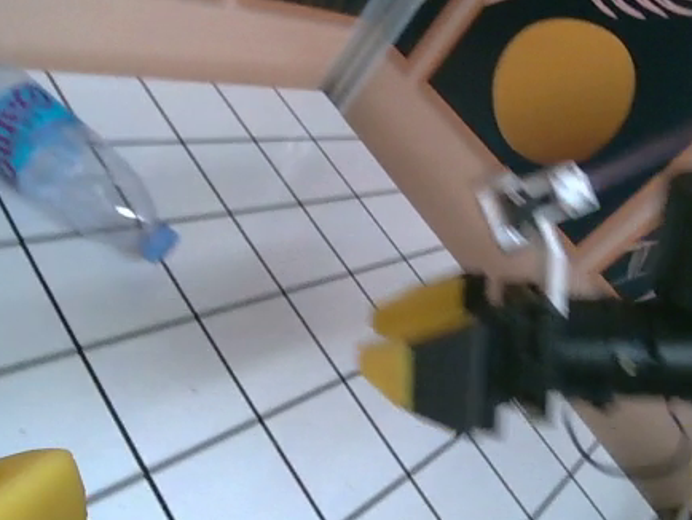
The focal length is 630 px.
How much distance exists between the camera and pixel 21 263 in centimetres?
47.1

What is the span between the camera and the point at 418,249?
0.78m

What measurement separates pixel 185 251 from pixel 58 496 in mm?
488

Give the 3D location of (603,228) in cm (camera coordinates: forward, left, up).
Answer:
(75.2, -31.5, 3.8)

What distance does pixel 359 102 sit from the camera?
94.2 cm

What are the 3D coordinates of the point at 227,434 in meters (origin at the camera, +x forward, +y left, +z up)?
(0.471, 0.087, -0.128)

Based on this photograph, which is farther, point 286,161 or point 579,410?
point 579,410

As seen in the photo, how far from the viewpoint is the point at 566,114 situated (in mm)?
756

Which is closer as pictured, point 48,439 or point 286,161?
point 48,439

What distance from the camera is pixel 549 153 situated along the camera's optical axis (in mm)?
778

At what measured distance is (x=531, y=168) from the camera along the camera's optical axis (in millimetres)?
795

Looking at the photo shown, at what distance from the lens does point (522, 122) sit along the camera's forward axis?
79.3 cm

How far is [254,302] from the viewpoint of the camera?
0.57m

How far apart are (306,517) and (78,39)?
0.49 metres

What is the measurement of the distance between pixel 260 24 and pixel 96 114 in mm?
243

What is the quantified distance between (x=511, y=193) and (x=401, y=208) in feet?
1.66

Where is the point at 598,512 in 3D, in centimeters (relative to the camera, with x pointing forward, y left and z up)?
(64.1, -26.3, -26.3)

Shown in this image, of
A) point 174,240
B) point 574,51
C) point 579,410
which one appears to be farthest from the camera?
point 579,410

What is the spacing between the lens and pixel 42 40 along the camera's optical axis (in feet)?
1.97

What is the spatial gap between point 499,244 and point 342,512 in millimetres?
264

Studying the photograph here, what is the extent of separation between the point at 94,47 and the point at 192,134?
0.12m

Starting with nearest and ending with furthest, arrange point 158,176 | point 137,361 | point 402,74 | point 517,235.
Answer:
point 517,235 < point 137,361 < point 158,176 < point 402,74

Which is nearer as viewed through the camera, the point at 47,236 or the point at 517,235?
the point at 517,235
